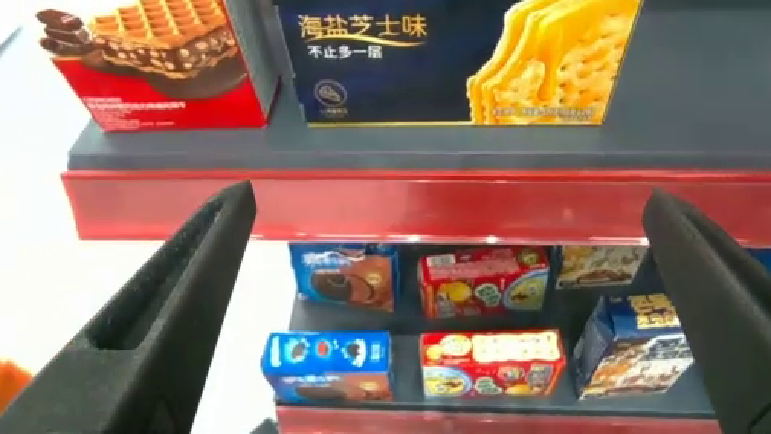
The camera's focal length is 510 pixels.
what length is the cracker box seen at [489, 362]
Tell me briefly. -> The physical length of the cracker box seen at [489, 362] comes to roughly 15.5 cm.
Camera distance of the cracker box seen at [489, 362]? Tell me briefly. -> The depth of the cracker box seen at [489, 362] is 55.5 cm.
Estimate how far from the lens the wafer box seen at [472, 37] is. Tell me briefly. -> The wafer box seen at [472, 37] lies at roughly 22.4 cm from the camera.
